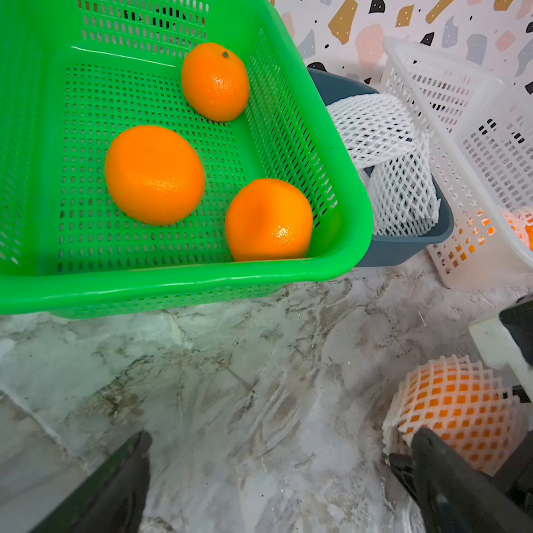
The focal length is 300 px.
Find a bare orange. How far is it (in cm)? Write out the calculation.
Location: (268, 217)
Edge pixels: (225, 221), (313, 217)
Size in the image = √((313 − 225)² + (221 − 217)²) = 88 px
Physical size ≈ 6.9 cm
Distance from the camera = focal length × physical size / size in the image = 300 × 6.9 / 88 = 23.5 cm
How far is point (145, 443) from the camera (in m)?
0.094
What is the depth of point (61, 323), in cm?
20.5
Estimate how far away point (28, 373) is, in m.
0.186
